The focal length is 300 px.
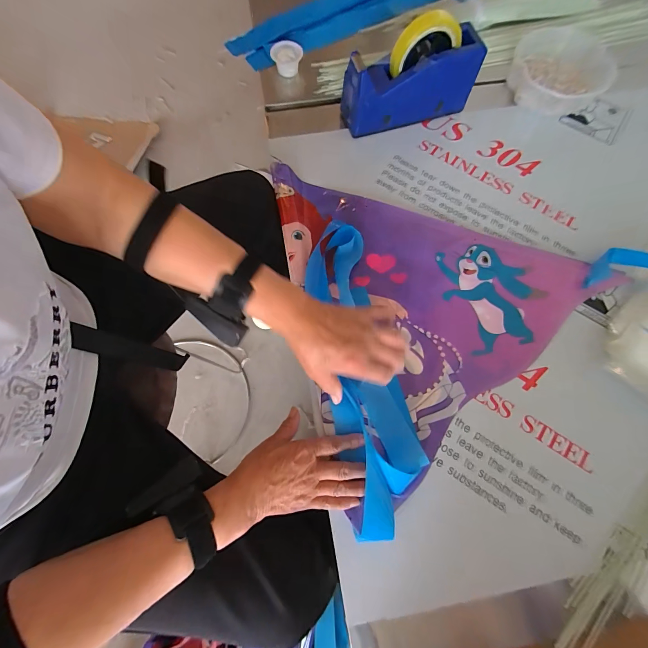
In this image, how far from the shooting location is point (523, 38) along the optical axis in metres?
0.52

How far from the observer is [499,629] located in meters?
0.43

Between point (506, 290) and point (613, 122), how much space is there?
39.4 centimetres

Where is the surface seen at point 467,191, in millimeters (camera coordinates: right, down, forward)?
(228, -210, 482)

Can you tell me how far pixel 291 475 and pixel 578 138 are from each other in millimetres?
695

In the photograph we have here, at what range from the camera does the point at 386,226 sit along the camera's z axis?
1.503 feet

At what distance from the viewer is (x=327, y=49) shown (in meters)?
0.55

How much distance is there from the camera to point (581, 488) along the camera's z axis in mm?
371

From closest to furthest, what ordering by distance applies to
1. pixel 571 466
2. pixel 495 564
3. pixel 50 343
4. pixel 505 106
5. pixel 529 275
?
pixel 50 343 → pixel 495 564 → pixel 571 466 → pixel 529 275 → pixel 505 106

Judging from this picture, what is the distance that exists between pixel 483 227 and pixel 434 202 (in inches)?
3.30

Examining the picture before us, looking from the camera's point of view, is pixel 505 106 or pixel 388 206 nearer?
pixel 388 206

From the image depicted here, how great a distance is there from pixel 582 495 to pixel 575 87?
2.120 feet

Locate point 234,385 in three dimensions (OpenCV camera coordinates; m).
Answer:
(-0.247, 0.171, 0.838)

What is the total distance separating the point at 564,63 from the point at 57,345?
2.681ft

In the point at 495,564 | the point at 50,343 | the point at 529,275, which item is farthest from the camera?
the point at 529,275

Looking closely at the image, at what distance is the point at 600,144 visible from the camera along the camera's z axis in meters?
0.51

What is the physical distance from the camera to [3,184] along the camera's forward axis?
0.630 ft

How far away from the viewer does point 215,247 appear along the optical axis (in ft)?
0.96

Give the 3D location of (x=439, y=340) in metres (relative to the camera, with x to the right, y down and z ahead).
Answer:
(0.159, 0.023, 0.417)

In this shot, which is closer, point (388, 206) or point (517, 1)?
point (388, 206)

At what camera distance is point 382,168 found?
19.53 inches

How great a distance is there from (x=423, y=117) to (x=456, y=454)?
525 millimetres

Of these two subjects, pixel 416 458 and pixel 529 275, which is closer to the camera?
pixel 416 458
